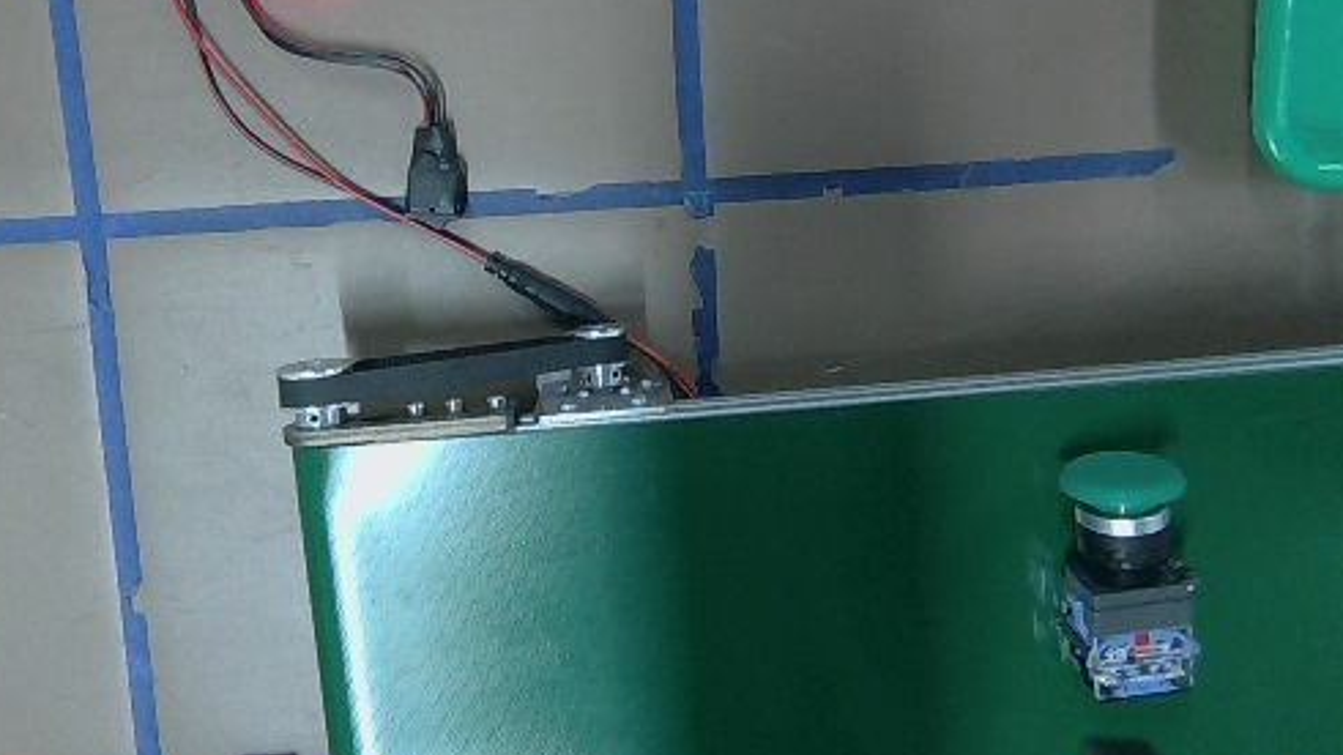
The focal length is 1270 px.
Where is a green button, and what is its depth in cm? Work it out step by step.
Position in the image: (1106, 480)
Edges: (1059, 484), (1185, 484)
Span in the image = 1185 - 1059 = 126 px
Actual span ≈ 4.1 cm
Distance from the camera = focal length * actual span / span in the image = 1270 * 4.1 / 126 = 41.3 cm
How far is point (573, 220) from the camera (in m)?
0.500
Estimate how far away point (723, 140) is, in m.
0.495
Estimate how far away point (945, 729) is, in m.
0.449
